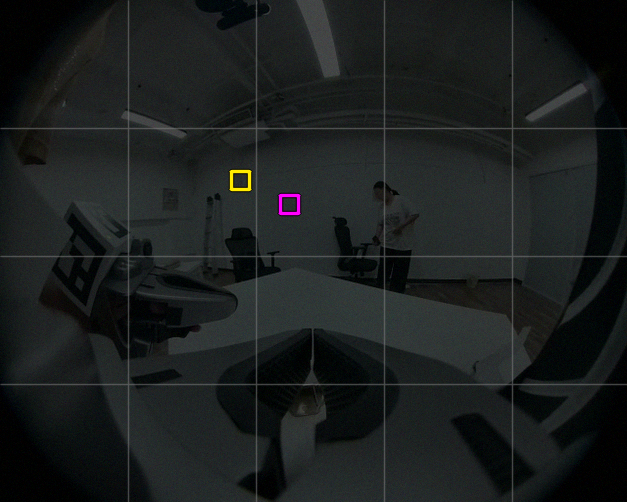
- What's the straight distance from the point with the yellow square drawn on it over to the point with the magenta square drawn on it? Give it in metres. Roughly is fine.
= 1.3
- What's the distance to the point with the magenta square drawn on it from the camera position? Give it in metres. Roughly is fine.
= 2.6
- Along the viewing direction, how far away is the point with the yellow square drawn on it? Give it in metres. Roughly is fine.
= 2.8
